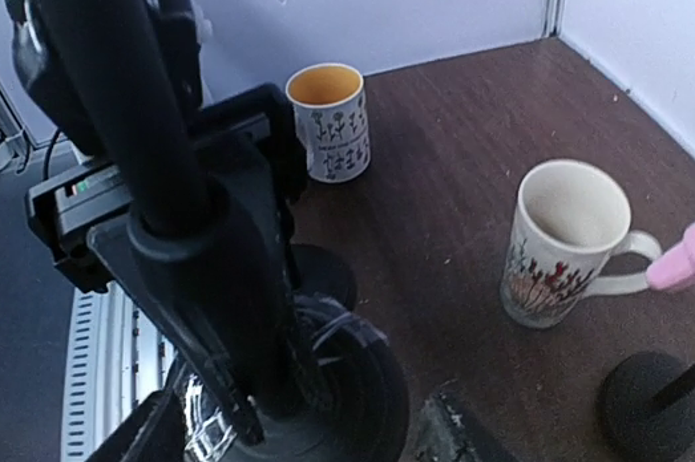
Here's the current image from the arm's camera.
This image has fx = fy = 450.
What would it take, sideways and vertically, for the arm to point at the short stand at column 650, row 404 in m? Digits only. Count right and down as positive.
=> (0.301, 0.198)
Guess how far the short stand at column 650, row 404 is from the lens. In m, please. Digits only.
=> 0.262
